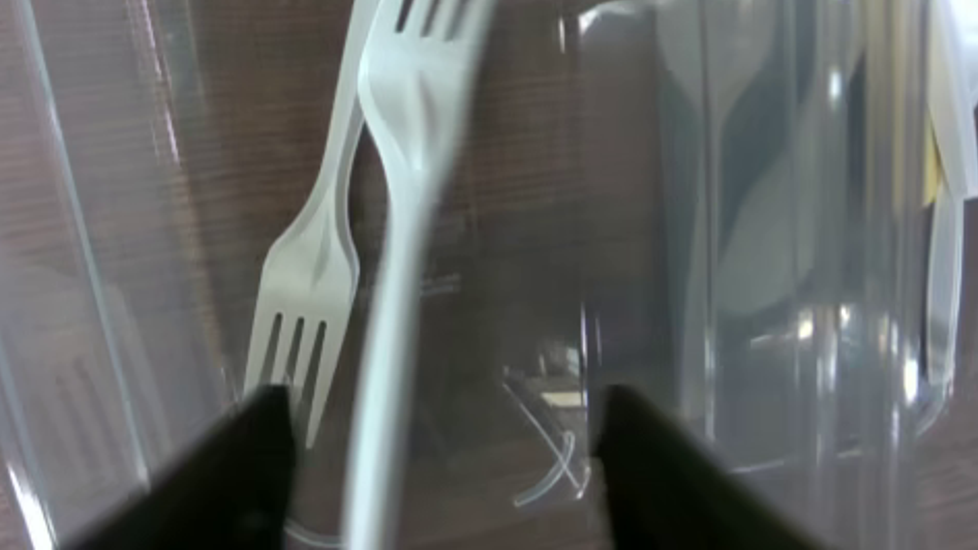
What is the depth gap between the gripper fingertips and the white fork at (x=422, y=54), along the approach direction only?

The gripper's remaining advance to be level with the white fork at (x=422, y=54) is 0.117 meters.

